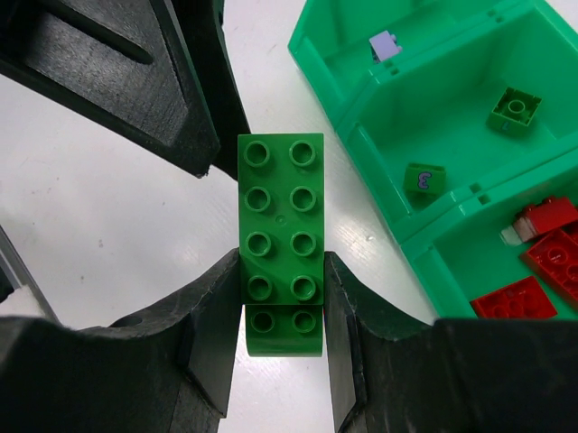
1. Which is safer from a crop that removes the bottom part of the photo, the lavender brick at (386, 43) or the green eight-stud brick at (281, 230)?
the lavender brick
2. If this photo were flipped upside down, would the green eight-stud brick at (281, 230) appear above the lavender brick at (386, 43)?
yes
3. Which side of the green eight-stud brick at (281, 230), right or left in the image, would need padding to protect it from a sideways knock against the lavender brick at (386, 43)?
right
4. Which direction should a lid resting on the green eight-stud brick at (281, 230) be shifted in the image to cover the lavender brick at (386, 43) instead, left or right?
right
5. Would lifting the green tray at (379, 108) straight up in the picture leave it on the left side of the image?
no
